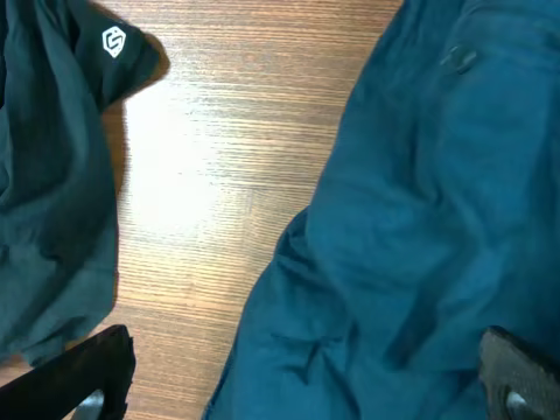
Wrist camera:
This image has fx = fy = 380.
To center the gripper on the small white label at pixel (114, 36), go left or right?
left
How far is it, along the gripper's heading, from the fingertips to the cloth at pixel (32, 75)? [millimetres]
185 mm
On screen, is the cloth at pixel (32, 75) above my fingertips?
yes
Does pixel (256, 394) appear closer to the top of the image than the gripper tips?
no
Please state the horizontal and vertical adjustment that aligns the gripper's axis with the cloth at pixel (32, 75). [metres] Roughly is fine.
left: 0.18 m and up: 0.04 m
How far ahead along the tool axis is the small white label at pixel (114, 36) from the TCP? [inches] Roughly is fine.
8 in
